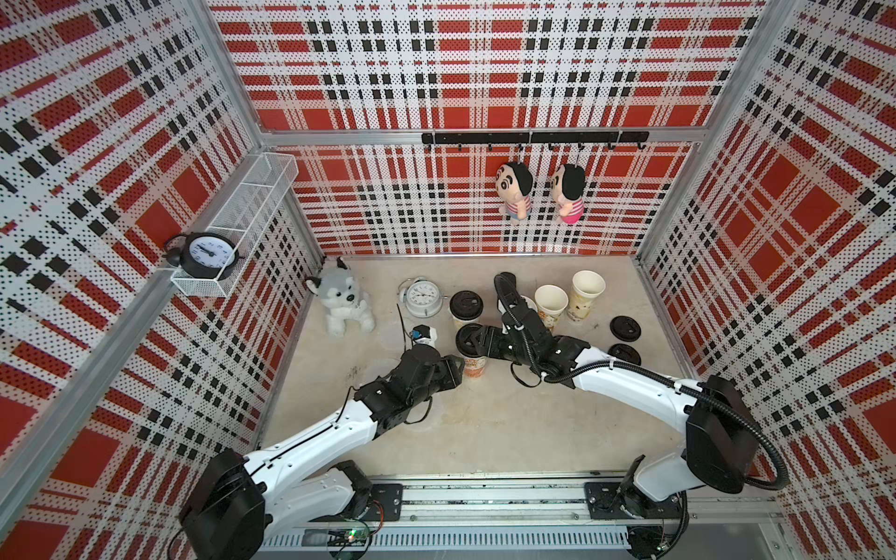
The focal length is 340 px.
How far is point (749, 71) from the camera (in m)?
0.787
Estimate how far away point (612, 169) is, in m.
1.027
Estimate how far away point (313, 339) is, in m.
1.032
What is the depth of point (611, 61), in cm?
79.8
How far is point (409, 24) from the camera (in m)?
0.740
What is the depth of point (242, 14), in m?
0.726
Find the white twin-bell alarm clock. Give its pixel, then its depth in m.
(421, 297), 1.071 m
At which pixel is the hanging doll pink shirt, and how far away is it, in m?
(568, 187), 0.959 m
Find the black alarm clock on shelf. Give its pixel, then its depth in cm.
(213, 256), 65.6 cm
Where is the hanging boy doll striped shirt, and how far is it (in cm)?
(515, 181), 92.6 cm
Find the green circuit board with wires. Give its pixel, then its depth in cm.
(345, 543), 72.7 cm
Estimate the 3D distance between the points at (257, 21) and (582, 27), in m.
0.703
